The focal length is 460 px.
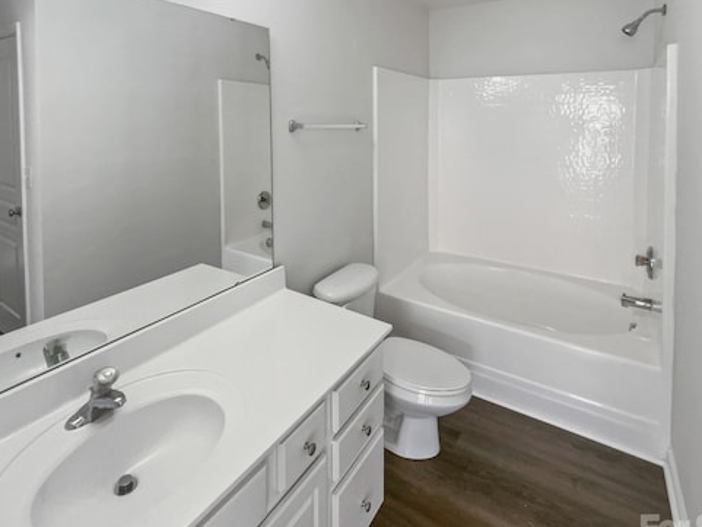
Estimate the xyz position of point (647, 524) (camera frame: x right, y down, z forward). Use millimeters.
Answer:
(1091, 965, 1815)

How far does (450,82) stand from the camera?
336 cm

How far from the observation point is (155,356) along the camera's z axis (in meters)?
1.40

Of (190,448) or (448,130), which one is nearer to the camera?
(190,448)

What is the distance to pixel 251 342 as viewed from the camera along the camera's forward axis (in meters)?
1.51

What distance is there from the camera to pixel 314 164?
2.20 metres

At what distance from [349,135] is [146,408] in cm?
174

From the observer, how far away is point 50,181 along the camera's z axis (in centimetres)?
113

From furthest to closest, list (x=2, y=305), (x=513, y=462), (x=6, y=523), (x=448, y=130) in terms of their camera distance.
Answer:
(x=448, y=130) → (x=513, y=462) → (x=2, y=305) → (x=6, y=523)

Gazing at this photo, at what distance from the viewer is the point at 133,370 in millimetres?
1324

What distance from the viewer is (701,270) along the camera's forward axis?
1.49 m

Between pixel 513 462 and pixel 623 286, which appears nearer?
pixel 513 462

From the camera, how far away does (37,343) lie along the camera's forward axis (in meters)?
1.13

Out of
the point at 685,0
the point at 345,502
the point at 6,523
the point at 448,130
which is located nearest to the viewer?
the point at 6,523

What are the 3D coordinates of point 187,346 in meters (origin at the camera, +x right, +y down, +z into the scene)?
(-0.53, 0.27, 1.48)

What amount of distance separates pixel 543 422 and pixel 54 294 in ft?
7.39

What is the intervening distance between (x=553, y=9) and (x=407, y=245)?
176 centimetres

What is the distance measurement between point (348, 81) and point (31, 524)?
219 centimetres

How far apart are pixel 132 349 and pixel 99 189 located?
469 millimetres

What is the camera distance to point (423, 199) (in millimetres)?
3451

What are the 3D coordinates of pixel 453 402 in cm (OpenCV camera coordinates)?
(41, 56, 193)

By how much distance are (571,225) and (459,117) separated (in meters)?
1.07

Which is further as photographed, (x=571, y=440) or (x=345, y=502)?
(x=571, y=440)
